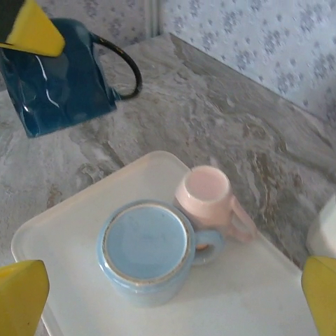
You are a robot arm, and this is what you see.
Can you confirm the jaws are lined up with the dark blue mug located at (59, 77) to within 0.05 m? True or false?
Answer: False.
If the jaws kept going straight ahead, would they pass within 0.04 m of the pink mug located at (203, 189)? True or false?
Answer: False.
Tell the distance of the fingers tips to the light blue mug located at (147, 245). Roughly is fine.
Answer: I estimate 0.19 m.
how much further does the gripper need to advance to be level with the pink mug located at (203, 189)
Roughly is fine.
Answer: Approximately 0.19 m.
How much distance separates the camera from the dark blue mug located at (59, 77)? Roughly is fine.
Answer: I'd say 0.22 m.
